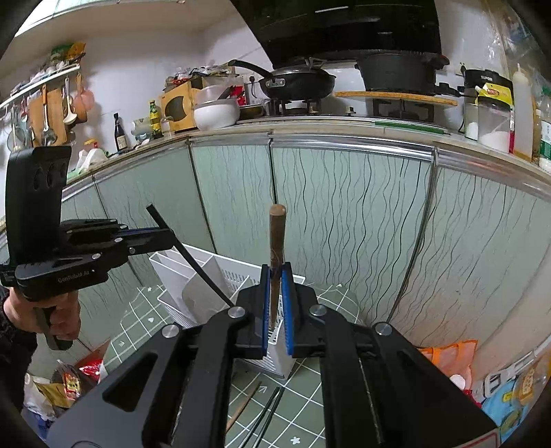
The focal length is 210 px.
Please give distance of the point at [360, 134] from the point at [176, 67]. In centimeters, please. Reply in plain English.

Roughly 143.8 centimeters in a straight line.

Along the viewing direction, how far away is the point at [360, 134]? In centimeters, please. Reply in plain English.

Looks like 43.1 centimeters.

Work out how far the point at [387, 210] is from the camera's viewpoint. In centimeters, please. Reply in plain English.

The point at [387, 210] sits about 46.8 centimeters away.

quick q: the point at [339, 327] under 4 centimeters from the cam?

no

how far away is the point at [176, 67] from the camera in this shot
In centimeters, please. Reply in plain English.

I'd estimate 110.4 centimeters.

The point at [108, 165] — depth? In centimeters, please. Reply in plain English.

Estimated at 58.7 centimeters.

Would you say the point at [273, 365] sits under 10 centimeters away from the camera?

no

